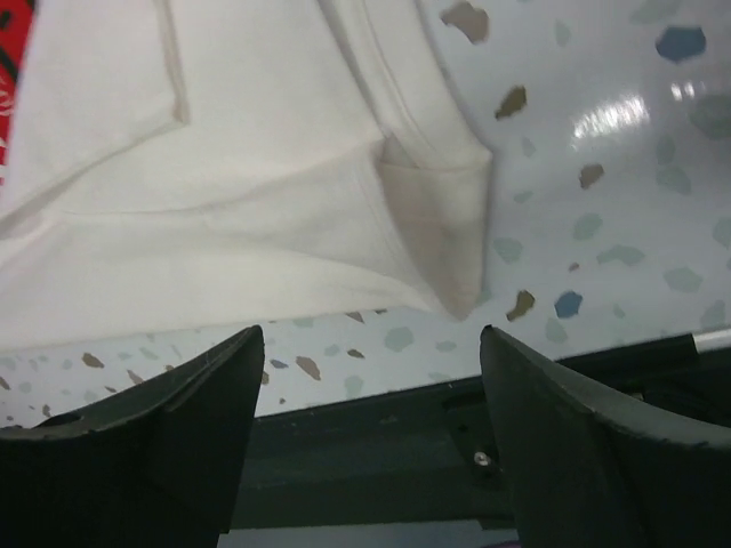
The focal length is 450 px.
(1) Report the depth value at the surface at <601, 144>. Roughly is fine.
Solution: 18 cm
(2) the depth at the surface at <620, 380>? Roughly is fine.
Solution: 22 cm
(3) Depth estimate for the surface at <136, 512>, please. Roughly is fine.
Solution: 7 cm
